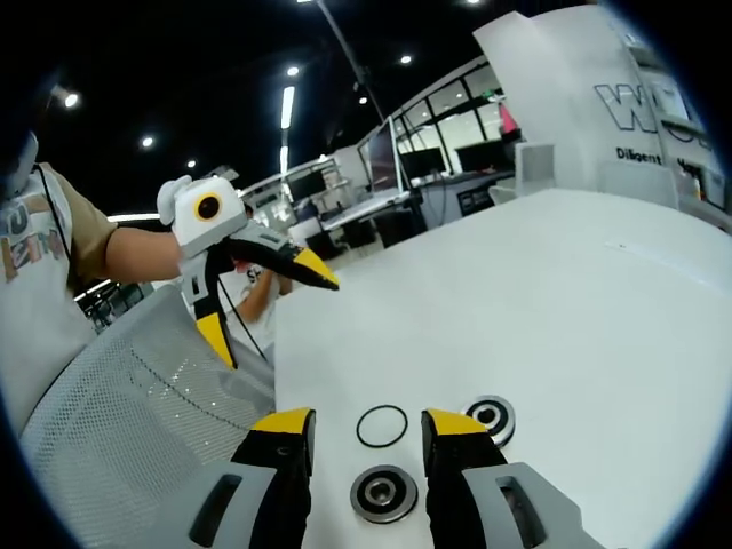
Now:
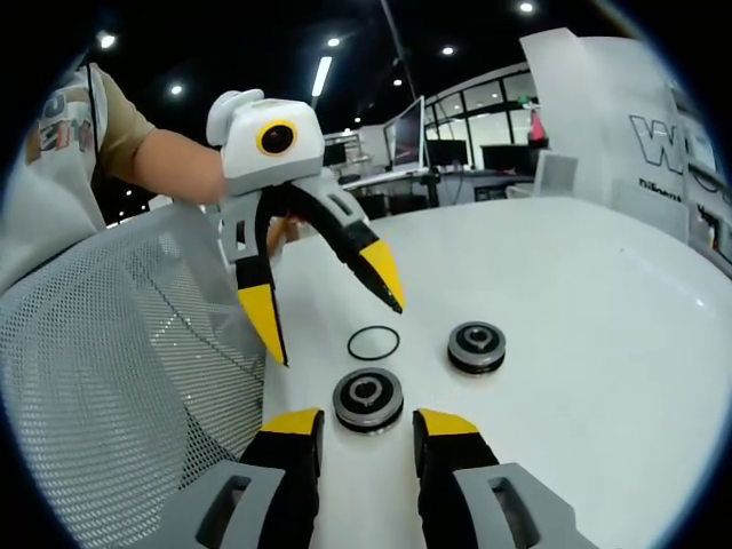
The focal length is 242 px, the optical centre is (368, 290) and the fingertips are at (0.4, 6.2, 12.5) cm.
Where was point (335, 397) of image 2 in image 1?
[353, 494]
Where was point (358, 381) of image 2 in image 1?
[372, 482]
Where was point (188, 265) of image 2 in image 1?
[183, 350]
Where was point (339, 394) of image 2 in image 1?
[355, 491]
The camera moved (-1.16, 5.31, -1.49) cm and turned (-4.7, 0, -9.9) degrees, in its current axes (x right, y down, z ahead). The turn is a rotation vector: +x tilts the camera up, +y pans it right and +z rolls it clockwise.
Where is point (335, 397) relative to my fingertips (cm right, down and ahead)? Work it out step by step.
In image 1: (353, 494)
Lens distortion: too large to triangulate
Depth ≈ 13.5 cm
Right of the camera ≈ -2.0 cm
Down from the camera ≈ 6.4 cm
From the fingertips = (right, down, depth) − fingertips = (-2.0, 6.4, 13.5) − (0.4, 6.2, 12.5) = (-2.4, 0.2, 1.0) cm
Between the fingers? maybe
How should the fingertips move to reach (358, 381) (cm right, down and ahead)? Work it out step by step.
In image 1: (372, 482)
Lens distortion: too large to triangulate
Depth ≈ 14.1 cm
Right of the camera ≈ -0.6 cm
Down from the camera ≈ 5.5 cm
From the fingertips = (right, down, depth) − fingertips = (-0.6, 5.5, 14.1) − (0.4, 6.2, 12.5) = (-1.0, -0.7, 1.6) cm
Between the fingers? no
